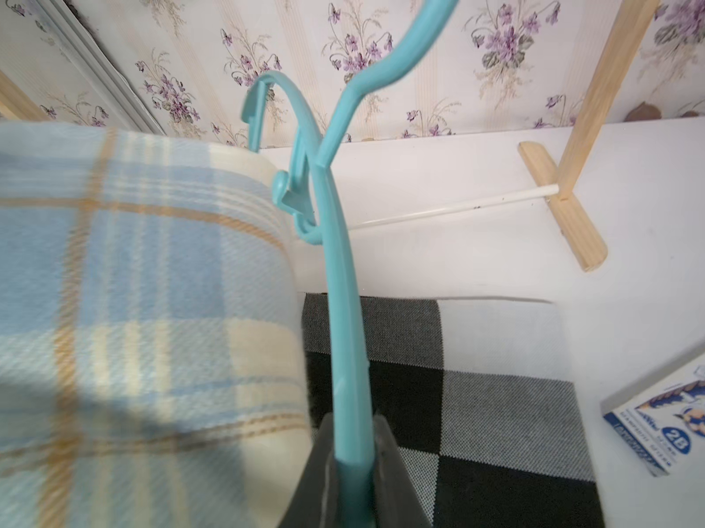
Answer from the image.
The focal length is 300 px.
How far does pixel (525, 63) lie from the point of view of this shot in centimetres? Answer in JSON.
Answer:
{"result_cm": 47}
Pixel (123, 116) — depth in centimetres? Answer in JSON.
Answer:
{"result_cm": 66}
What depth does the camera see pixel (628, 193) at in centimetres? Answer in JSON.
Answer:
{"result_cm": 39}
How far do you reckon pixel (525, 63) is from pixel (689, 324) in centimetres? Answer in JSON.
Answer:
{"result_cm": 39}
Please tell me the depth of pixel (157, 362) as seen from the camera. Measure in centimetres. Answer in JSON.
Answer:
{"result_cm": 11}
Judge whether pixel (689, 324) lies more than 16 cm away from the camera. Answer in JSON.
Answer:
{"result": true}
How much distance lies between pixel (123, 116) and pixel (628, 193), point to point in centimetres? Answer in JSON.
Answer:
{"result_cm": 94}
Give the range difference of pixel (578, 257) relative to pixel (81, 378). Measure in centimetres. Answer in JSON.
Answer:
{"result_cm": 26}
